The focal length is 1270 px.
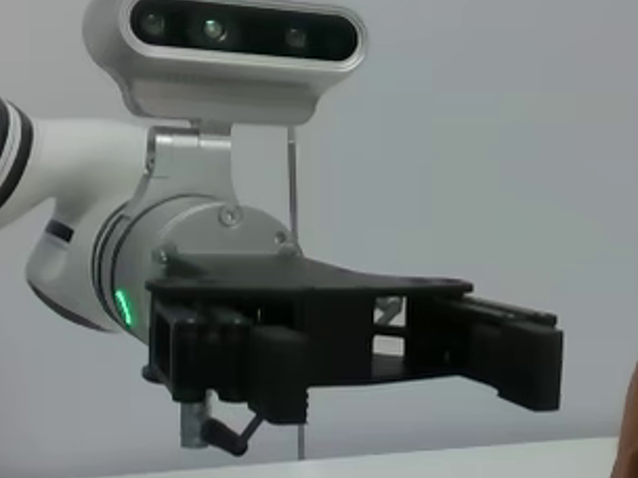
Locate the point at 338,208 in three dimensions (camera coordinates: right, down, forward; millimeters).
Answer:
(14, -21, 863)

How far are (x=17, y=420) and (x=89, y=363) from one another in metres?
0.059

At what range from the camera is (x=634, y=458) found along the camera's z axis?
384 millimetres

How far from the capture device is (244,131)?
84.6 cm

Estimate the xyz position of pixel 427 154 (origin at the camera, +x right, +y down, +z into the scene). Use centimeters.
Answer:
(7.4, -5.8, 86.3)

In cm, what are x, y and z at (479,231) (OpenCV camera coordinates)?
(11.1, -0.5, 87.5)

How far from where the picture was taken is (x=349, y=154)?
85.8 centimetres

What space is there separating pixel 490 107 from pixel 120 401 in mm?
318

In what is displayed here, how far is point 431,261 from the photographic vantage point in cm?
87.5

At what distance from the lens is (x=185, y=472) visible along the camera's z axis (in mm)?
852

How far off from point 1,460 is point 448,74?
0.392 metres

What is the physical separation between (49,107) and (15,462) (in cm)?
23.5

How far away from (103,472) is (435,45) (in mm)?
363

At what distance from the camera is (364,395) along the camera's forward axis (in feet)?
2.899

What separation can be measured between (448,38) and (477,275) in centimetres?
16.4

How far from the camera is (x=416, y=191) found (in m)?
0.867

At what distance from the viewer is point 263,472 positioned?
84.7 centimetres

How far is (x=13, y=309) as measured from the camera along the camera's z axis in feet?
2.736
